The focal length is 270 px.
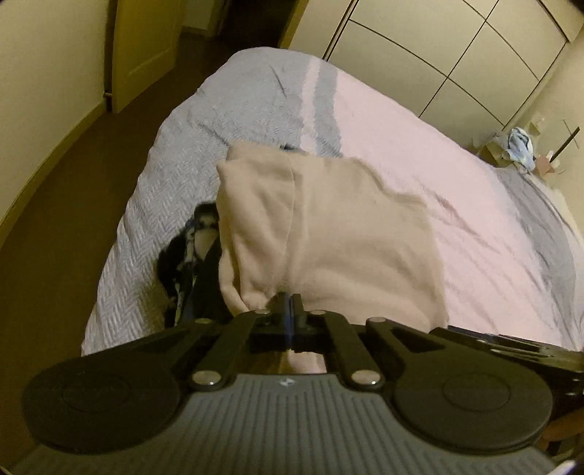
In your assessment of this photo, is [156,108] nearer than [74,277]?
No

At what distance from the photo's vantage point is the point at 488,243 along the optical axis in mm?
700

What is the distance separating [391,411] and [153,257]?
322 mm

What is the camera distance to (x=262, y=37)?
7.717ft

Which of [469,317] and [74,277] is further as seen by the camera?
[74,277]

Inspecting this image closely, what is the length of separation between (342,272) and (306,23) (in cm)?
193.3

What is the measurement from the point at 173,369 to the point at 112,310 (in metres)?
0.258

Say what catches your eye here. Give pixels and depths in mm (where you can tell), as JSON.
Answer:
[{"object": "beige garment", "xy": [328, 234], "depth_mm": 187}, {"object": "grey-blue herringbone cover", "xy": [233, 109], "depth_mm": 520}, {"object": "bed", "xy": [456, 190], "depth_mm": 780}, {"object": "dark blue patterned garment", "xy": [190, 251]}]

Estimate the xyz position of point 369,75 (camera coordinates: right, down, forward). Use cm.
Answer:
(59.6, -118.0, 172.3)

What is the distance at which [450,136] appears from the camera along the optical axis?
6.582ft

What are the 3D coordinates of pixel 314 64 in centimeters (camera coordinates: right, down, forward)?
(8.6, -57.1, 78.7)

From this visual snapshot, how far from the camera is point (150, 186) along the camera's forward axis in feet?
1.209

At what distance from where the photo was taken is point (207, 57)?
75.42 inches

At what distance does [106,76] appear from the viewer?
1027 mm

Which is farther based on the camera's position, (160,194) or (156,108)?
(156,108)

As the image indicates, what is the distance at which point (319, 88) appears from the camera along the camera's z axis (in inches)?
28.47

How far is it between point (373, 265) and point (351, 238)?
0.086ft

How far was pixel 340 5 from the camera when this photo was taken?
1.311 metres
